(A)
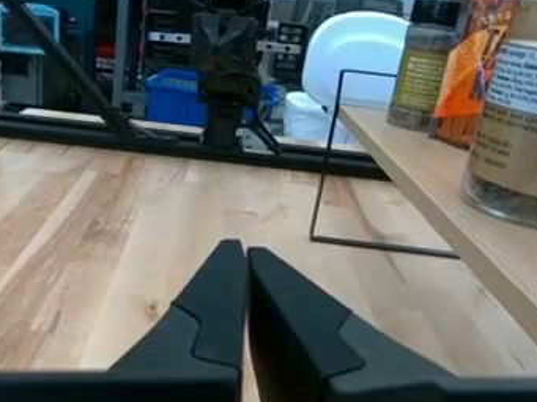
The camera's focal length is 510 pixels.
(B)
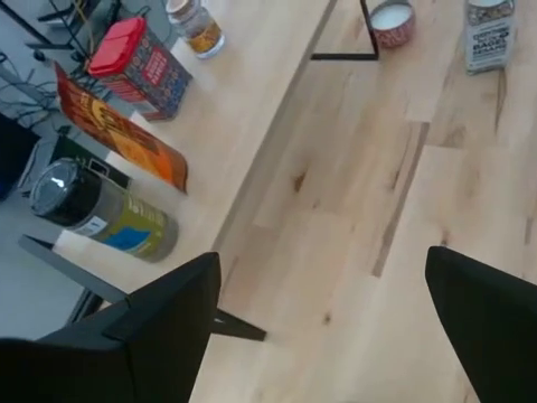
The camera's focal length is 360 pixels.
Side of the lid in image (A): right.
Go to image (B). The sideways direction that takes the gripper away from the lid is right.
